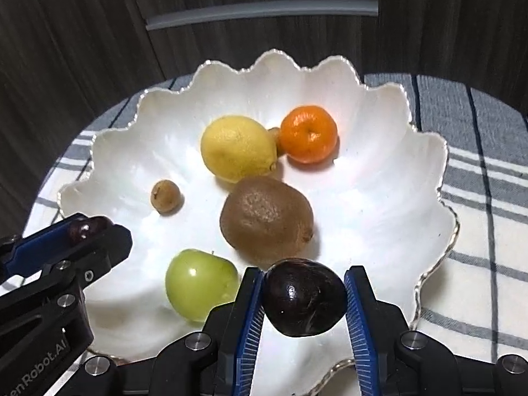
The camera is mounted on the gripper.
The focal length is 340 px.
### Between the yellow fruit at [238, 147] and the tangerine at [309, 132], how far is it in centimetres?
5.7

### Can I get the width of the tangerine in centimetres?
4.7

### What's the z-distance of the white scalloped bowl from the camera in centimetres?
24.6

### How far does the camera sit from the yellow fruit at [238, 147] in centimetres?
25.1

